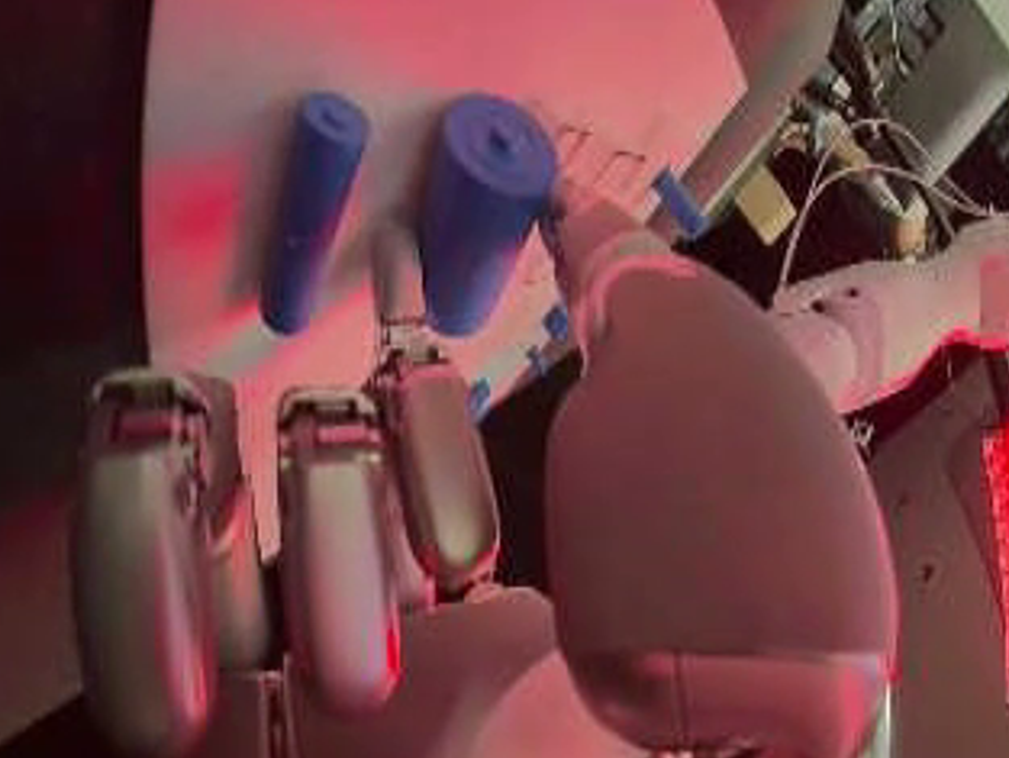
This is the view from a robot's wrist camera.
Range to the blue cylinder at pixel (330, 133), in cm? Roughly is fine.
That's 7 centimetres.
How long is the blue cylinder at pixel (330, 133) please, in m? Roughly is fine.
Roughly 0.05 metres at its longest.
